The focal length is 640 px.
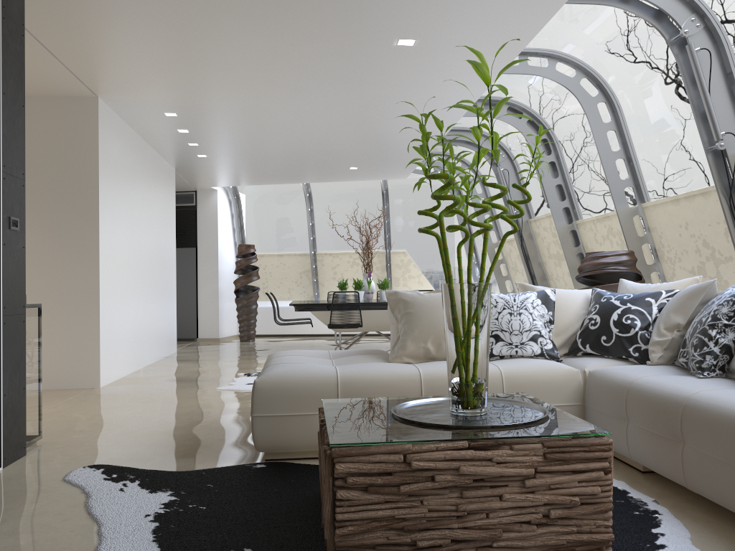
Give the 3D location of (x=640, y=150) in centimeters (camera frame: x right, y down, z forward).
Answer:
(265, -121, 617)

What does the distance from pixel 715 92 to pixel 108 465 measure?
189 inches

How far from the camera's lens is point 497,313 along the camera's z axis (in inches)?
157

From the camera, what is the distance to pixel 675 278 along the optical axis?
6134 mm

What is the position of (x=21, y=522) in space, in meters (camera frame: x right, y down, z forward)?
(-1.40, 1.00, 2.58)

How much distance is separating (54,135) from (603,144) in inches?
214

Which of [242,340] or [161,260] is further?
[242,340]

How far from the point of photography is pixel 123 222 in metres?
7.20

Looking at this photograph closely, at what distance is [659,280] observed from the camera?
6430 millimetres

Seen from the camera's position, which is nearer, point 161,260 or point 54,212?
point 54,212

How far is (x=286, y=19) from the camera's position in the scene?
464 centimetres

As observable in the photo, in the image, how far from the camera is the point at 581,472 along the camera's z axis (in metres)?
2.16

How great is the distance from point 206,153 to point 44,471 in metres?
6.39

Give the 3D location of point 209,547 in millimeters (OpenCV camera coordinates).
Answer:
(-563, 971, 2275)

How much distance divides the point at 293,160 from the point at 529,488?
8038 millimetres

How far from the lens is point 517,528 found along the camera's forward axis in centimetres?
210

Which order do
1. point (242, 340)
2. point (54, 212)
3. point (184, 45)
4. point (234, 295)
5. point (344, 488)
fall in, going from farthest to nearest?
point (234, 295), point (242, 340), point (54, 212), point (184, 45), point (344, 488)

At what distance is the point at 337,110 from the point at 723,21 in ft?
12.3

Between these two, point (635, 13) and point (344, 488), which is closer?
point (344, 488)

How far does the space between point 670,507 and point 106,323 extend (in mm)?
5551

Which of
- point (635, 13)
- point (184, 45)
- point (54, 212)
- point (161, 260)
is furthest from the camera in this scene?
point (161, 260)

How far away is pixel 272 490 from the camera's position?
9.56 ft

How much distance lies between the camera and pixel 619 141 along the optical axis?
635 cm
